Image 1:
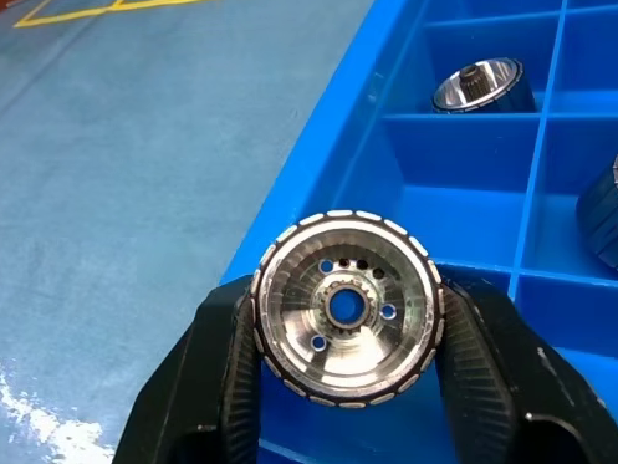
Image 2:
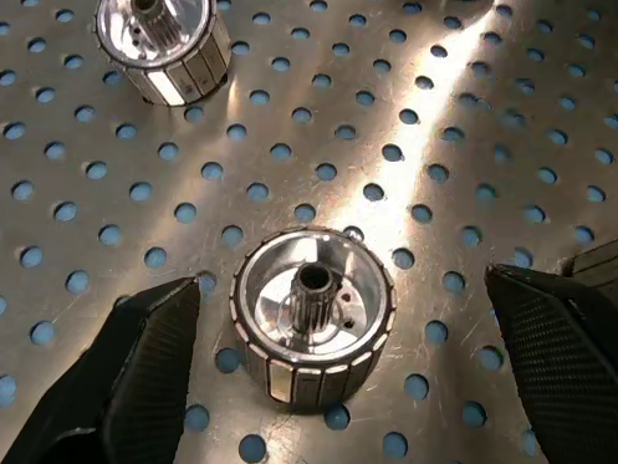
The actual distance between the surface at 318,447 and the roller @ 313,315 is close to 3.3 centimeters.
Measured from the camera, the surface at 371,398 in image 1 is 8.8 centimeters away.
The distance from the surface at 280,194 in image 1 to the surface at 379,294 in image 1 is 5.3 centimeters.
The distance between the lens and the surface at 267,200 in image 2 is 13.4 centimeters.
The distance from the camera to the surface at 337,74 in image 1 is 16.9 centimeters.
